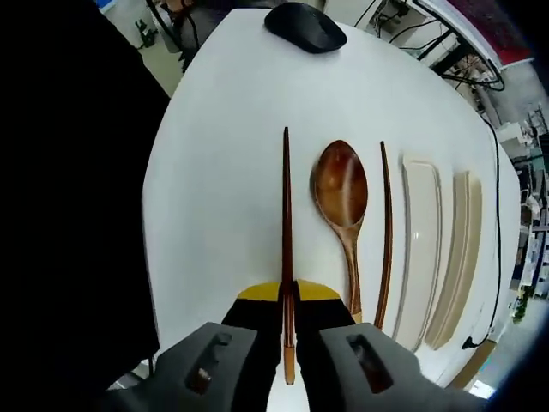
What depth does the camera see the spoon at (340,193) at?
Answer: Approx. 118mm
I need the actual distance from the spoon at (340,193) to the point at (381,174), not the on-screen one.
Answer: Approx. 49mm
How far away does the point at (381,174) sit from the point where this was shot?
Answer: Approx. 135mm
I'd like the distance from the camera to the point at (250,148).
Answer: Approx. 126mm
How far off is the point at (298,184) from whoever took this picture?
Answer: Approx. 127mm
